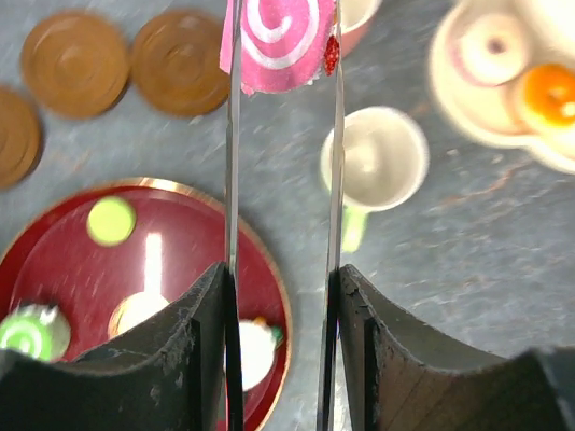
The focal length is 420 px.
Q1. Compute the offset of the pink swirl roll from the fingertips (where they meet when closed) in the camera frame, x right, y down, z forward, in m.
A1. (0.001, -0.090, -0.001)

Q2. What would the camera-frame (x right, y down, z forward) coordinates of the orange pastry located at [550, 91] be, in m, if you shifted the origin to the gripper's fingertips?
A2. (0.255, -0.146, 0.254)

